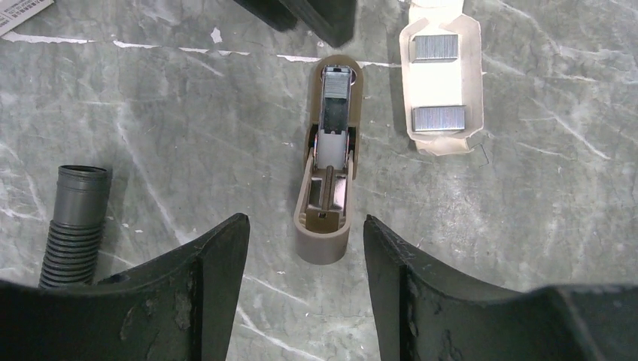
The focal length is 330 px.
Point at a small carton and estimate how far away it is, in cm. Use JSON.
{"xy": [439, 37], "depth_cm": 16.9}
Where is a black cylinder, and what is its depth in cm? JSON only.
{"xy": [76, 226], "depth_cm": 17.7}
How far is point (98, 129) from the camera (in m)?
0.195
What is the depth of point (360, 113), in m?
0.179
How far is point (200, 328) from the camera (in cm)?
8.9
